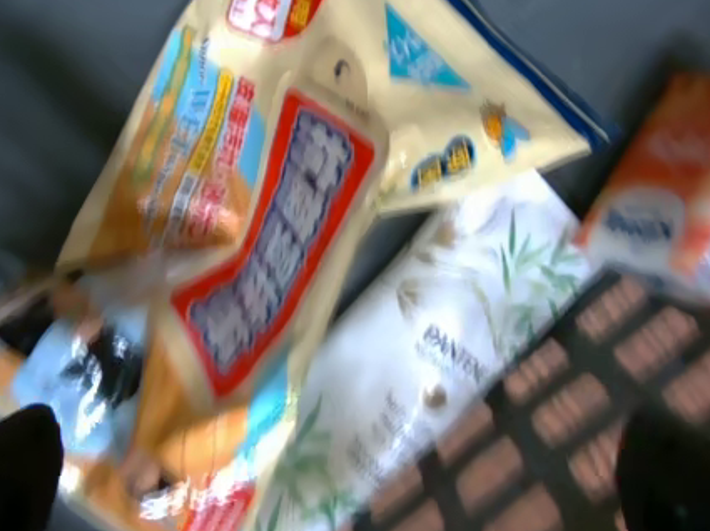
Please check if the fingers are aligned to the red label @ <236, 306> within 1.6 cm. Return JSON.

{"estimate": false}

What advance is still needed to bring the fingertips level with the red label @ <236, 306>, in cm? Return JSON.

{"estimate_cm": 7.5}

